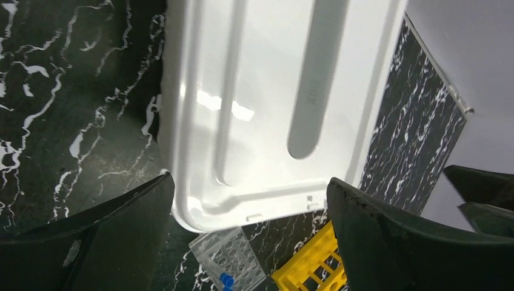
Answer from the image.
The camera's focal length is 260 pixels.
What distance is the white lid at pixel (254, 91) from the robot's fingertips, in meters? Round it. Approximately 0.07 m
